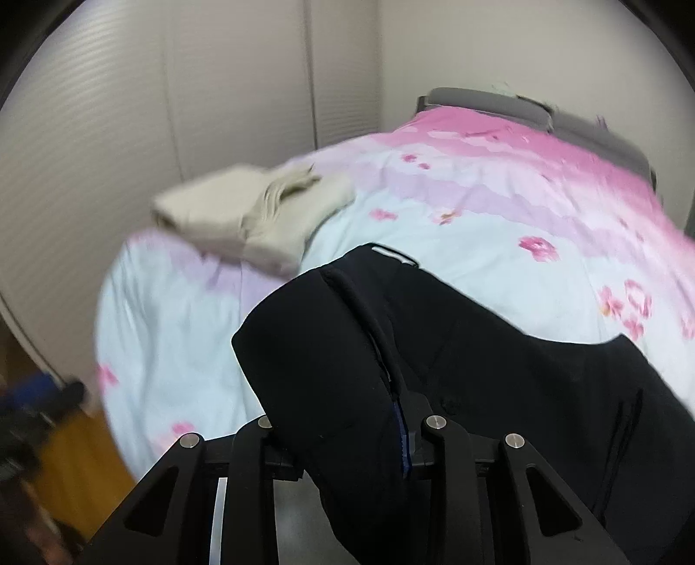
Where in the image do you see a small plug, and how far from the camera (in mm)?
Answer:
small plug not found
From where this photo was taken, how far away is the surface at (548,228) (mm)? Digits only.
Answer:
364
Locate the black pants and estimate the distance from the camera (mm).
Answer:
(478,370), 179 mm
